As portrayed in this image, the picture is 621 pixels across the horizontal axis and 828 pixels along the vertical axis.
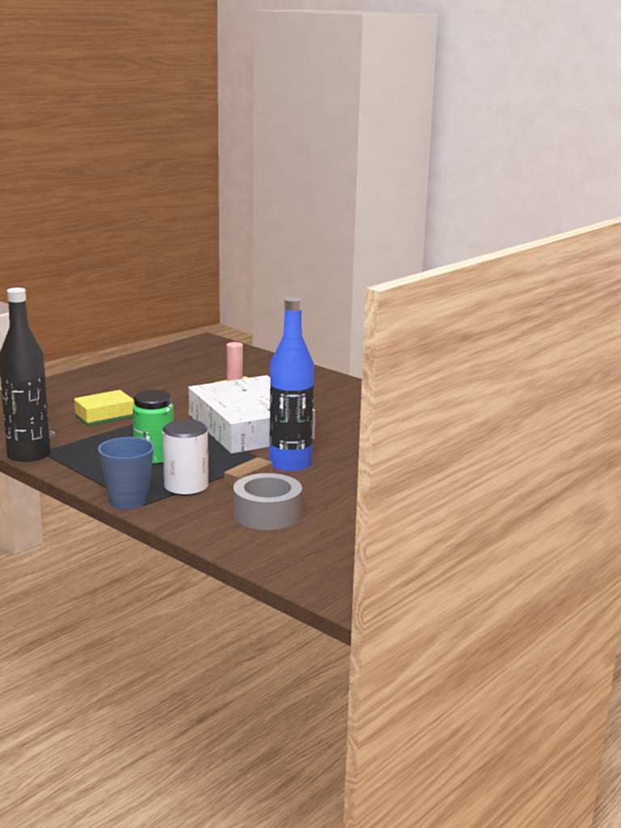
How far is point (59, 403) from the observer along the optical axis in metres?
2.21

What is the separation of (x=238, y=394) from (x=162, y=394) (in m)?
0.22

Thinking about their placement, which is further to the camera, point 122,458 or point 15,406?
point 15,406

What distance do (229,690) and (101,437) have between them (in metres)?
1.02

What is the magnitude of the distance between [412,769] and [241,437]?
0.66 metres

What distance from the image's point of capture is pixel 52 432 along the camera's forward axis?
6.710 feet

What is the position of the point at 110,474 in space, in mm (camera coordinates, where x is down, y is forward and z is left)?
(96, 1739, 317)

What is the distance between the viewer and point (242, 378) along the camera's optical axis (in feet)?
7.32

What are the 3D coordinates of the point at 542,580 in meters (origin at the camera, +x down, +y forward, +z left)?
(0.274, 1.802, -0.382)

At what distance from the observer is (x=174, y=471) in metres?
1.80

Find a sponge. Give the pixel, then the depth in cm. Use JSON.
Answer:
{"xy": [103, 407], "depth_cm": 210.4}

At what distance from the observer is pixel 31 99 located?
4.78 metres

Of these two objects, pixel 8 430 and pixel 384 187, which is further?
pixel 384 187

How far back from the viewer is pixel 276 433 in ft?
6.26

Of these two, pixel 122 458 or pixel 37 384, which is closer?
pixel 122 458

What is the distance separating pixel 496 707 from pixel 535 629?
14.5 cm

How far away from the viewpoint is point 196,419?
212.7 cm

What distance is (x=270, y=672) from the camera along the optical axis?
113.26 inches

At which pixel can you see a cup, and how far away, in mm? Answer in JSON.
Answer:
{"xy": [127, 471], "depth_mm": 1729}
